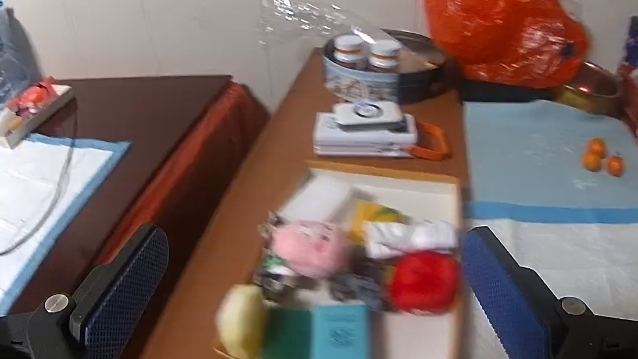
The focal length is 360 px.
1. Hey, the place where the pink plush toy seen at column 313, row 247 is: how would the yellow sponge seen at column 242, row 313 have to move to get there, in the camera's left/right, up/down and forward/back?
right by 59 millimetres; up by 44 millimetres; forward by 53 millimetres
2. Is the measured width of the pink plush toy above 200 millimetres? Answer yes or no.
no
